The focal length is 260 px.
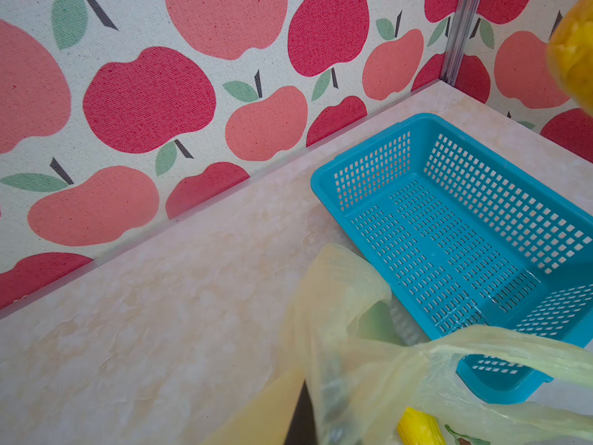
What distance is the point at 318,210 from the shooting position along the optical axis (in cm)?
50.7

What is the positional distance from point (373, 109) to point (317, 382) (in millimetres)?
708

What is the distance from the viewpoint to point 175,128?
48.1 centimetres

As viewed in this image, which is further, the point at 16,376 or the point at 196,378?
the point at 16,376

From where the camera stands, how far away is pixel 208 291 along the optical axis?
456 millimetres

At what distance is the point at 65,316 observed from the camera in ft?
1.57

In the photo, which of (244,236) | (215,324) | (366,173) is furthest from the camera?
(244,236)

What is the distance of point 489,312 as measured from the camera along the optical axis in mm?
353

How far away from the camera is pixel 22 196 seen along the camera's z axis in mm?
439

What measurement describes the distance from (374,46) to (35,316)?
0.79m

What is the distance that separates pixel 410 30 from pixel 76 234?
78.1 centimetres

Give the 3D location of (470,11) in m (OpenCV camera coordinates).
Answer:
(0.413, -0.465, 0.584)

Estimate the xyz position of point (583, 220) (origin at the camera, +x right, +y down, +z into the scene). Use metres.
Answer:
(0.359, -0.002, 0.295)

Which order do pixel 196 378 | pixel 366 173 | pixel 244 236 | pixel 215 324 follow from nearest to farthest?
pixel 196 378 → pixel 215 324 → pixel 366 173 → pixel 244 236

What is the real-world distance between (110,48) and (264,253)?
34.4 cm

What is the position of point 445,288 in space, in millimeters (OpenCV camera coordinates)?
(228, 94, 381)

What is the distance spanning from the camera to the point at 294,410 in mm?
76

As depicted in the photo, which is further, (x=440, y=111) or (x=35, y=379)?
(x=440, y=111)

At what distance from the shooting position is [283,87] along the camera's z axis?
1.727ft

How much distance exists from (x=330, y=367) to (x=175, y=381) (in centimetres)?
40.1

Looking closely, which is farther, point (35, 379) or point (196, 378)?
point (35, 379)

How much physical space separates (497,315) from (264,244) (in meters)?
0.38

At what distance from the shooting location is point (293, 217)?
508mm
